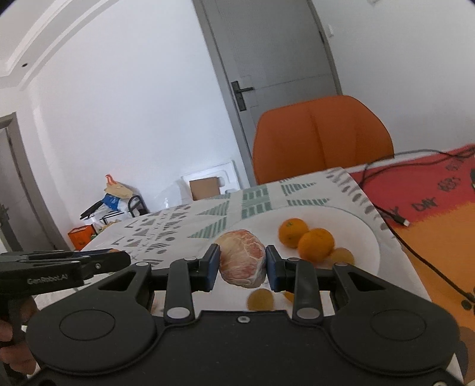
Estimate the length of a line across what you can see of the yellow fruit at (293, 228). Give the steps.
Physical span ~ 3.7 cm
Opposite edges: (283, 244), (300, 219)
Apparent span = sqrt((300 - 283)**2 + (244 - 219)**2) = 30 px
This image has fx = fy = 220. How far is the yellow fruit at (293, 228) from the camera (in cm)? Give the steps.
Depth = focal length * physical span / apparent span = 220 * 3.7 / 30 = 27.1 cm
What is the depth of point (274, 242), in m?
0.28
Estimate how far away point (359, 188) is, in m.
0.32
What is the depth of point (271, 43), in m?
1.34
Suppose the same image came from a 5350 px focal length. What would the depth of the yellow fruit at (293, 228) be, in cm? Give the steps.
Depth = focal length * physical span / apparent span = 5350 * 3.7 / 30 = 659.8 cm
